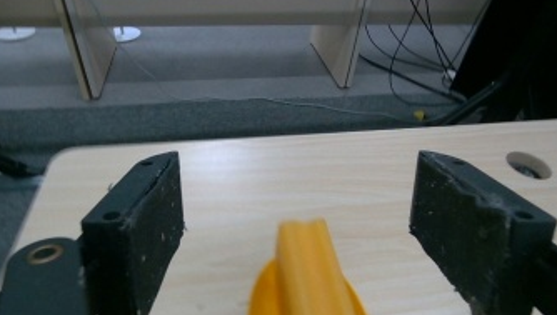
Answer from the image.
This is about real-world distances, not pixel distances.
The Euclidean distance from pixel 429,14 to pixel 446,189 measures one hundred forty-seven centimetres.
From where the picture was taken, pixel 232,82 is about one hundred fifty-two centimetres away.
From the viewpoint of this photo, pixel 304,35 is one hundred eighty-eight centimetres away.
